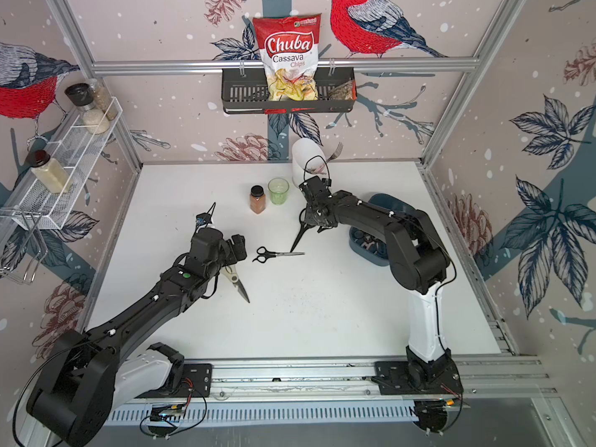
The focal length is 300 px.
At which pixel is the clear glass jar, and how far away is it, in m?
(102, 96), 0.863 m
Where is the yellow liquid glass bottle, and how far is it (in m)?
(50, 172), 0.673 m
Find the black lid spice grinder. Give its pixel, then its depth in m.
(81, 95), 0.787 m
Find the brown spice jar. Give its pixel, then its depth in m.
(258, 195), 1.005 m
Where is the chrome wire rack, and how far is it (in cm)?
(14, 245), 70.0 cm
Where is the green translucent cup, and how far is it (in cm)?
(278, 187), 109.0 cm
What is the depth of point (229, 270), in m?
0.93
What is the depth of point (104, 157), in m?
1.06
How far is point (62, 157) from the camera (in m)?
0.79
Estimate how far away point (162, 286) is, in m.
0.59
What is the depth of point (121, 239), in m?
1.03
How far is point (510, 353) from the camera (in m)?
0.81
